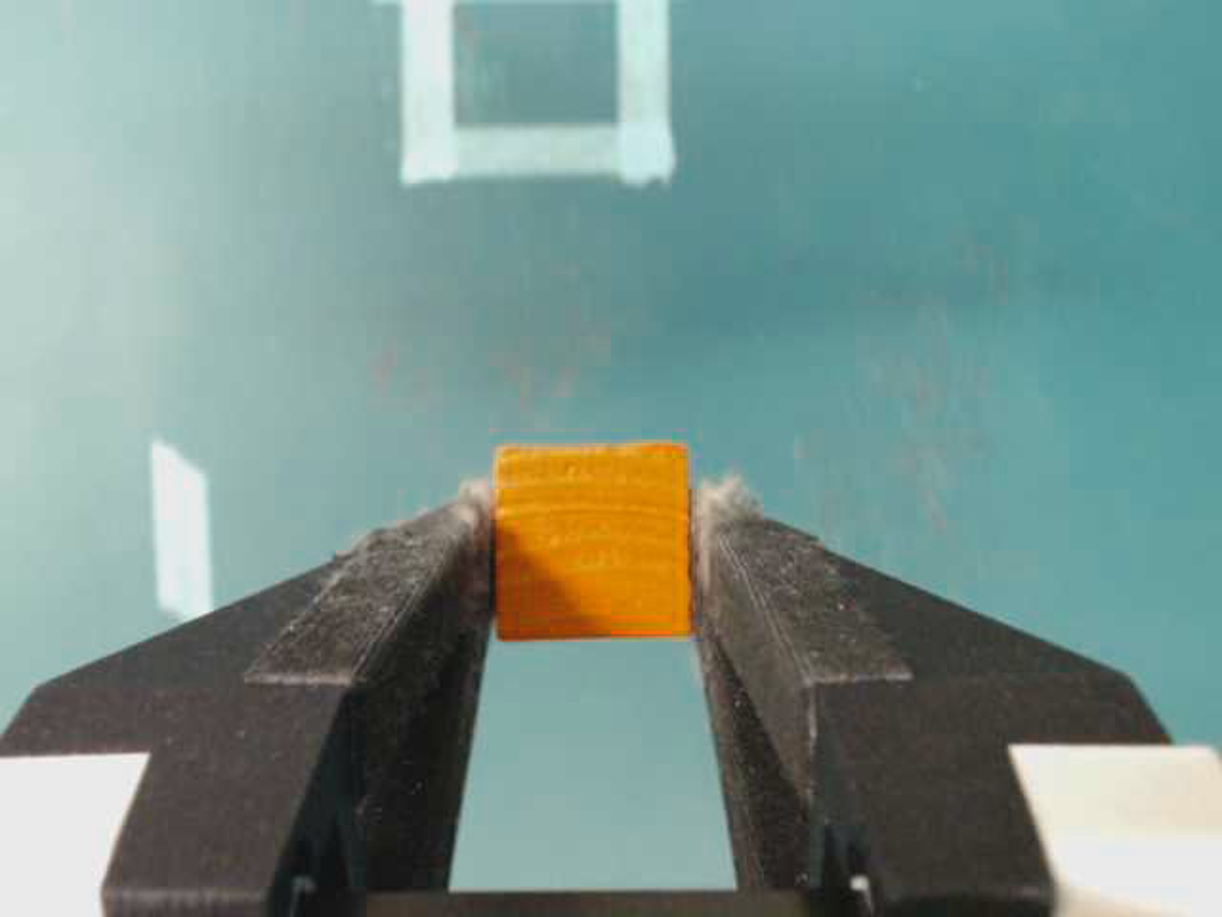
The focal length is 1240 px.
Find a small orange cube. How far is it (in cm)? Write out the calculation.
Pixel: (590, 539)
Edge pixels: (494, 544), (692, 538)
Size in the image = √((692 − 494)² + (544 − 538)²) = 198 px
Real size ≈ 2.2 cm
Distance = focal length × real size / size in the image = 1240 × 2.2 / 198 = 13.8 cm
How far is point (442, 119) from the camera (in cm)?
30.5
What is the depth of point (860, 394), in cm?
30.0
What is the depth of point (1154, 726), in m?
0.082
